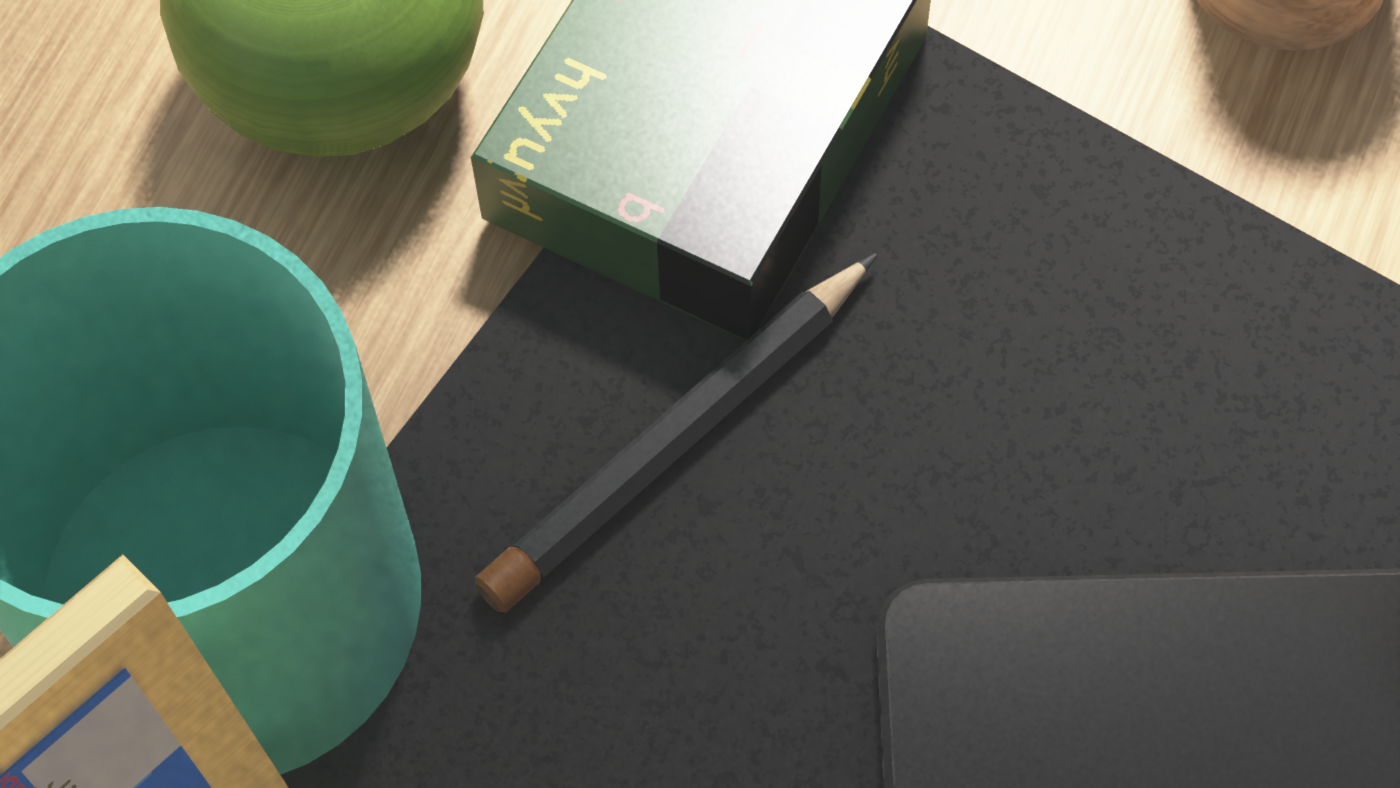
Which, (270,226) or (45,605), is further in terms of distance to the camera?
(270,226)

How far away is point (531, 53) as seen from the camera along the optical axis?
0.610 m

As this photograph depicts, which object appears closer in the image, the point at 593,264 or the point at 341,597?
the point at 341,597

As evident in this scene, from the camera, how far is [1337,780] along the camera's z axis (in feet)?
1.717

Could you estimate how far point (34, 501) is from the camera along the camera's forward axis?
53.4cm

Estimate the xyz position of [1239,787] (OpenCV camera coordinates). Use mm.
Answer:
(108, 79, 523)

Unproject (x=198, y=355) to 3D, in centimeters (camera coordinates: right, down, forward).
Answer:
(-10.2, -0.8, 53.1)

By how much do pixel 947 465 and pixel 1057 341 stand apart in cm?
3.9

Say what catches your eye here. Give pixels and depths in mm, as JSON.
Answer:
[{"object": "pencil", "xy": [664, 441], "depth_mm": 555}]

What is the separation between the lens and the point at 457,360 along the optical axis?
1.884 feet

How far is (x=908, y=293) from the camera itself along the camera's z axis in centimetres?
58.0

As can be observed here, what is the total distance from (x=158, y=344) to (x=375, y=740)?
0.092 m

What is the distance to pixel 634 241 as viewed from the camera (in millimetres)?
559

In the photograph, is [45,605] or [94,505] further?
[94,505]

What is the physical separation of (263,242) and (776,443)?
0.443ft

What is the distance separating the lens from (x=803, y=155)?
0.561 m

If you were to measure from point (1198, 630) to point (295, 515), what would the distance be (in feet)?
0.624

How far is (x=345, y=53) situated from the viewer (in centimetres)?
54.9
